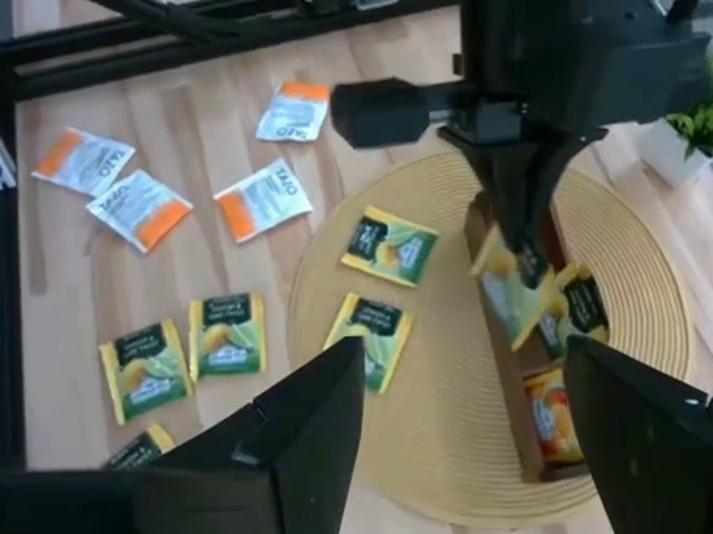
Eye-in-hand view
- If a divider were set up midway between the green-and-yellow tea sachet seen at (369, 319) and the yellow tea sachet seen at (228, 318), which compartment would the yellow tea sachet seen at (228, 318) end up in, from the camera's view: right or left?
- left
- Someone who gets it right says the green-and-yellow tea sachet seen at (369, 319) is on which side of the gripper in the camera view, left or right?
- left
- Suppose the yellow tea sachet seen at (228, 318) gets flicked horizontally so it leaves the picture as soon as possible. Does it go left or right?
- left
